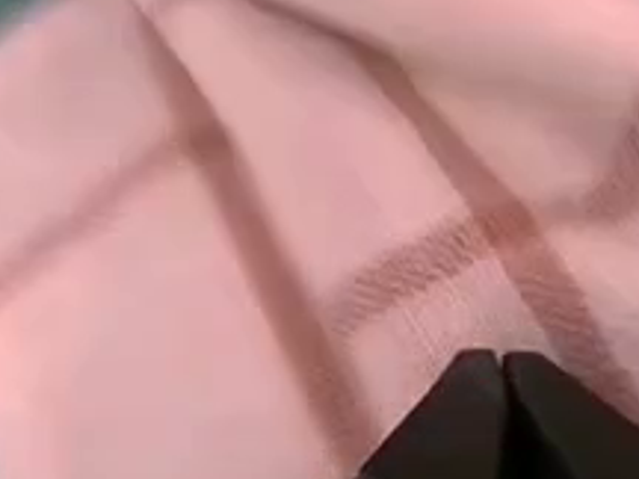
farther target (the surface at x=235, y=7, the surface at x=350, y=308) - the surface at x=235, y=7
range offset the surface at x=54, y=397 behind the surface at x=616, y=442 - 8 centimeters
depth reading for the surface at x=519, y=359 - 10 centimeters
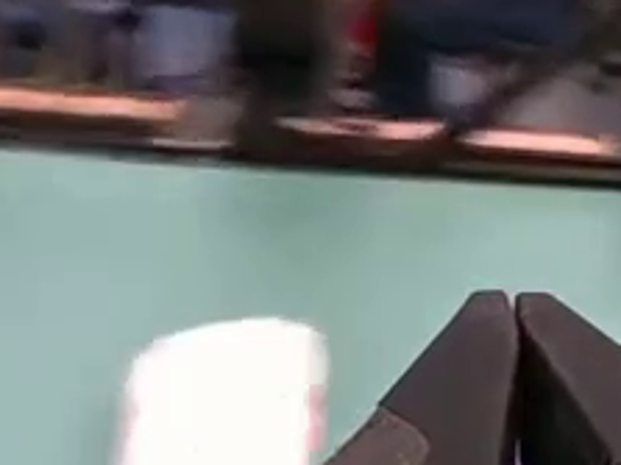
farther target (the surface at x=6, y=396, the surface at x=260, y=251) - the surface at x=260, y=251
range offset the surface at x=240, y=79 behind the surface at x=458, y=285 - 16 centimeters
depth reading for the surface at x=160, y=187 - 71 centimeters
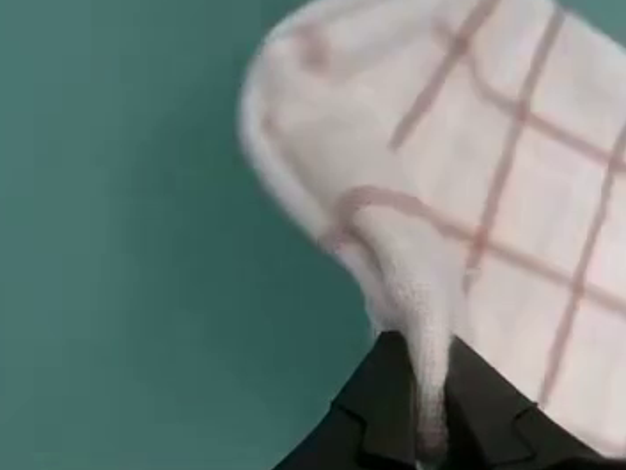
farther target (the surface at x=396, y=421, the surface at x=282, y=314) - the surface at x=282, y=314
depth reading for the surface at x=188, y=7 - 22 centimeters
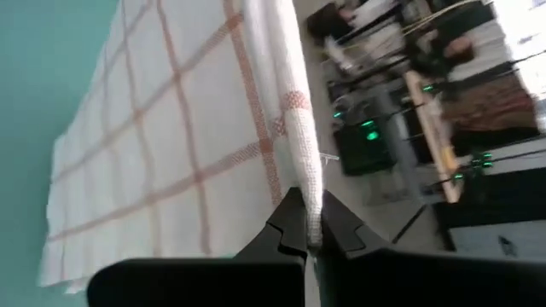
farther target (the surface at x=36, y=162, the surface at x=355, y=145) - the surface at x=355, y=145
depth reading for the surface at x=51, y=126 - 35 centimeters
